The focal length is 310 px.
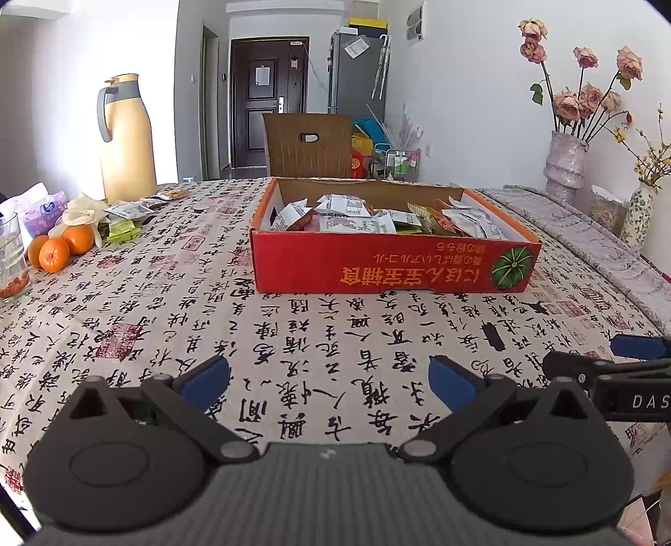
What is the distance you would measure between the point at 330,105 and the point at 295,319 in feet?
10.153

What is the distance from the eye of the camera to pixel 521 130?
3.248 ft

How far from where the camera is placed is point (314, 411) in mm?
197

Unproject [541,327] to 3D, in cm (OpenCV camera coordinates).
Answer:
(22.7, 5.0, 28.0)

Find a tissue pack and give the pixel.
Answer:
(40, 207)

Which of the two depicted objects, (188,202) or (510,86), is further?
(510,86)

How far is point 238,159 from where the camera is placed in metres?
4.388

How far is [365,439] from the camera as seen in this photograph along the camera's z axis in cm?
18.0

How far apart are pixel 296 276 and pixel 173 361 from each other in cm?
14.1

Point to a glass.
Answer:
(10, 256)

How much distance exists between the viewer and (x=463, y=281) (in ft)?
1.056

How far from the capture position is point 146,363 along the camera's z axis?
0.219 metres

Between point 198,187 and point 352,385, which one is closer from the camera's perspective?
point 352,385

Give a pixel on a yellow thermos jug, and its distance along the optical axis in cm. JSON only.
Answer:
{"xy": [125, 139], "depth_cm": 52.7}

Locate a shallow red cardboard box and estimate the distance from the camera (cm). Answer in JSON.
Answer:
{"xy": [389, 269], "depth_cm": 30.6}

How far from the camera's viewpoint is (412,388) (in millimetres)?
217

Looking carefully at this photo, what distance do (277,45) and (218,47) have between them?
38.35 inches

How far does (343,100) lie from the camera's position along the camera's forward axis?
2.736m

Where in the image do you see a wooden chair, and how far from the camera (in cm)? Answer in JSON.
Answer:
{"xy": [308, 145], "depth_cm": 122.8}

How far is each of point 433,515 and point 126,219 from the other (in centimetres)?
56.1

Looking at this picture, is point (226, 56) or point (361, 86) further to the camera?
point (226, 56)

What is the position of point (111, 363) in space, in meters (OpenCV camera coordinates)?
(-0.184, 0.069, 0.210)
